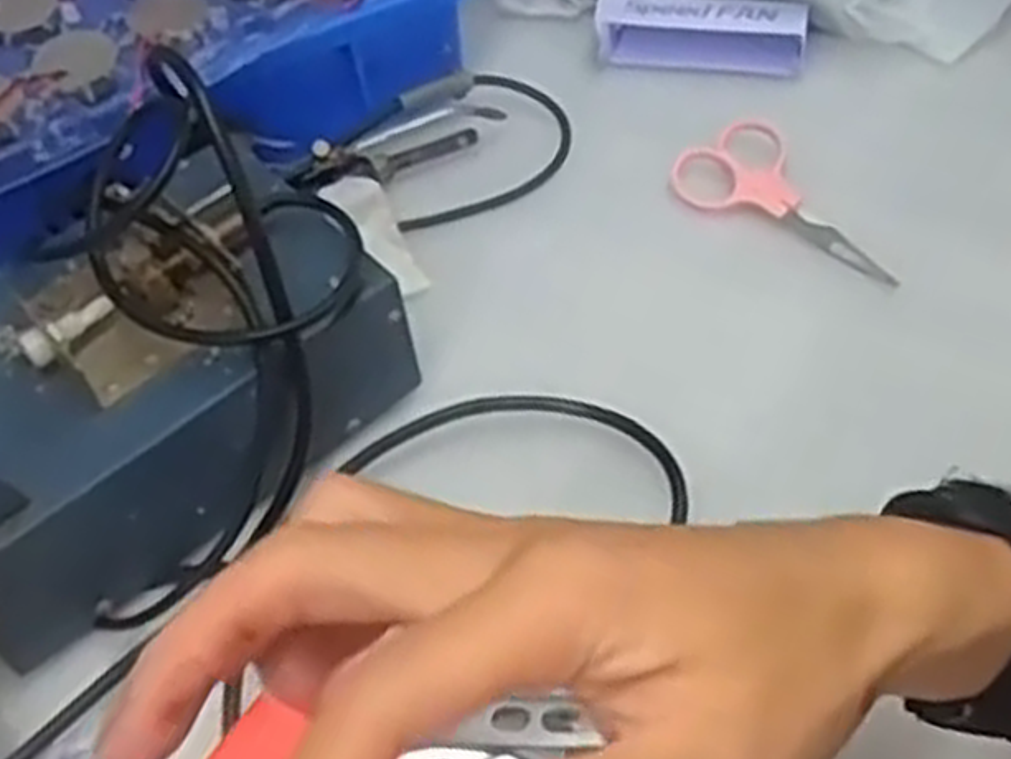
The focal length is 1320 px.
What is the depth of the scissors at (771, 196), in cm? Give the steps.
Edge pixels: (670, 190), (896, 280)
Real size across the line of sight: about 10.6 cm
Size in the image = sqrt((896 - 670)^2 + (280 - 190)^2) = 243 px
Depth = focal length * real size / size in the image = 1320 * 10.6 / 243 = 57.6 cm
